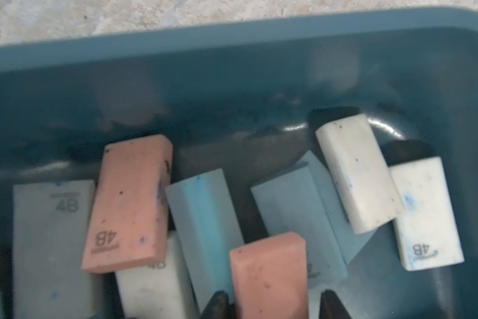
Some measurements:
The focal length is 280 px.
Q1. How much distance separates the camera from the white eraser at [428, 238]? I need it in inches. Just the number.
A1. 4.8

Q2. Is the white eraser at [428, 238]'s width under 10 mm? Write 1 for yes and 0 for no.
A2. 0

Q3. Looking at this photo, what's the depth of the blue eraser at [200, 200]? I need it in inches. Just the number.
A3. 3.8

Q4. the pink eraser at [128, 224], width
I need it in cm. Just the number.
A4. 2.5

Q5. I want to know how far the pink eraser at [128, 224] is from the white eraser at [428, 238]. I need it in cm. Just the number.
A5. 12.1

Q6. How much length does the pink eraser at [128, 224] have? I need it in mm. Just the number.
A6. 44

